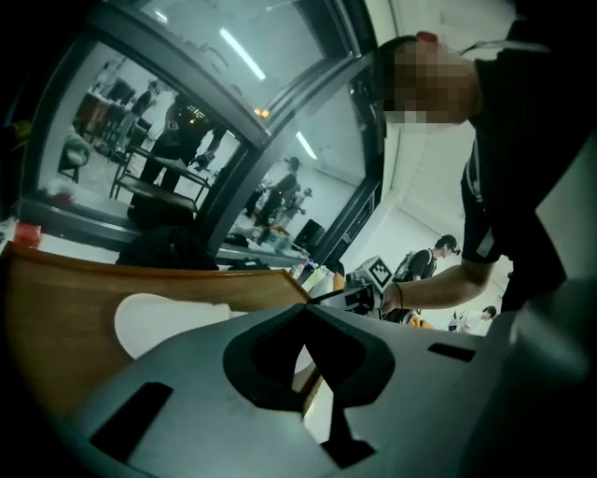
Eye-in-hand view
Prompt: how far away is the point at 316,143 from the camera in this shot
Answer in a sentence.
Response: The camera sees the point at 316,143 at a depth of 1139 mm.

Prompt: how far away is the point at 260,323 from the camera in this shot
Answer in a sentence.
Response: The camera sees the point at 260,323 at a depth of 71 mm.

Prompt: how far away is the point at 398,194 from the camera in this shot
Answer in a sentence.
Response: The camera sees the point at 398,194 at a depth of 2617 mm.

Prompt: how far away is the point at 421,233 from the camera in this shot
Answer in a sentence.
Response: The camera sees the point at 421,233 at a depth of 2905 mm.

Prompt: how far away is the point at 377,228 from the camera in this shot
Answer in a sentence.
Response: The camera sees the point at 377,228 at a depth of 2683 mm.

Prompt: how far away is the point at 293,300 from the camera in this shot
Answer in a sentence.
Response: The camera sees the point at 293,300 at a depth of 398 mm.

